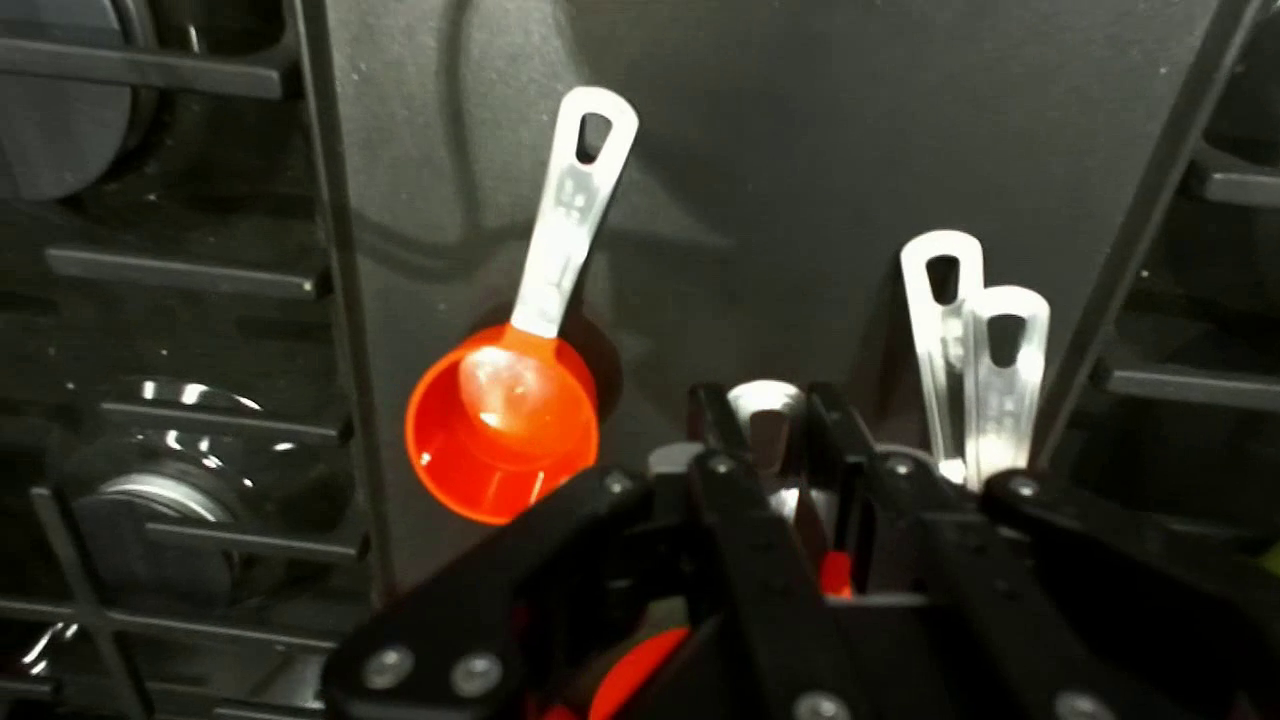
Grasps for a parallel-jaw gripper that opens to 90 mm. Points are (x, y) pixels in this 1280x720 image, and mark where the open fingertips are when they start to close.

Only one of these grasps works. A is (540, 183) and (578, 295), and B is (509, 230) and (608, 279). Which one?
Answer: B

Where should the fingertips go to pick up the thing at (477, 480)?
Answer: [[420, 290], [648, 407]]

